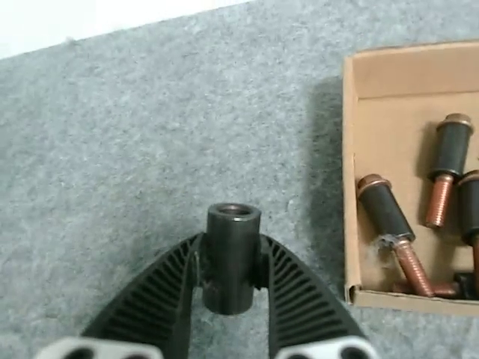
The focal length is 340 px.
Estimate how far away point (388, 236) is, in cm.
17.3
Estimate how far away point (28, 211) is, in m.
0.27
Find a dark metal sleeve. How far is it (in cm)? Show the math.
Pixel: (378, 201)
Endpoints: (370, 186), (397, 236)
Apparent size = sqrt((397 - 370)^2 + (236 - 186)^2) = 57 px
Actual size: about 3.3 cm
Distance = focal length * actual size / apparent size = 340 * 3.3 / 57 = 19.7 cm
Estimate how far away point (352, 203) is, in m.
0.17
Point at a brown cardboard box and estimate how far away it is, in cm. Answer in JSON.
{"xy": [400, 90], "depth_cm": 23.7}
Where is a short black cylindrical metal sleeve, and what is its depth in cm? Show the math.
Pixel: (230, 243)
Endpoints: (230, 203), (230, 314)
Apparent size = 314 - 203 = 111 px
Actual size: about 4.1 cm
Distance = focal length * actual size / apparent size = 340 * 4.1 / 111 = 12.6 cm
